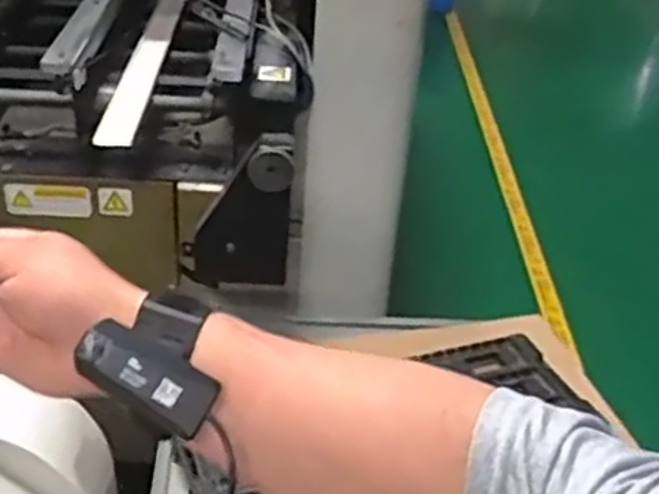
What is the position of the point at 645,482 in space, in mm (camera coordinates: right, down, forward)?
(133, 101, 388)

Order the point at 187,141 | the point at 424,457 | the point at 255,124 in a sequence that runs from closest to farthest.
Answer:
the point at 424,457
the point at 255,124
the point at 187,141

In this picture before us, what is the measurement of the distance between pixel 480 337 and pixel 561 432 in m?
0.620

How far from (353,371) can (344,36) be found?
0.688 m

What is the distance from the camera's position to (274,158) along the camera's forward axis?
89.3 cm

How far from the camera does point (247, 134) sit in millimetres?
944

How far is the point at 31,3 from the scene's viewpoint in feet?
3.654

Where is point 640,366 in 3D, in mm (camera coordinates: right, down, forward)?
(857, 334, 2524)

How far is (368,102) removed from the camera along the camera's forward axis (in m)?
1.125

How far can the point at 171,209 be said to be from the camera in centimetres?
97.5

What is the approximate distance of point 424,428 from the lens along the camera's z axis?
17.17 inches

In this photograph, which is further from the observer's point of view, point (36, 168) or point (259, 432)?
point (36, 168)

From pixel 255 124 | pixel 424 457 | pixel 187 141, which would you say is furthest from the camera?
pixel 187 141

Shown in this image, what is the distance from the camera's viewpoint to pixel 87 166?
971mm

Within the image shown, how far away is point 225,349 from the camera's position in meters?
0.451

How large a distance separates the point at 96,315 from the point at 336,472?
0.492 ft

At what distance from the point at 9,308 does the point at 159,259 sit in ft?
1.832

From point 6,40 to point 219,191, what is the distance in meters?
0.390

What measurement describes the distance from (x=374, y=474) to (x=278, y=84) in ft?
1.962

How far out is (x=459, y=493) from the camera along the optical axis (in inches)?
16.80

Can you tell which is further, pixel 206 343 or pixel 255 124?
pixel 255 124

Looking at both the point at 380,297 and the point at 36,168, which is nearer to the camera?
the point at 36,168

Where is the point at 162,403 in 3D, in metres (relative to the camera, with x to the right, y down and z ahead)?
(-0.082, 0.076, 0.411)
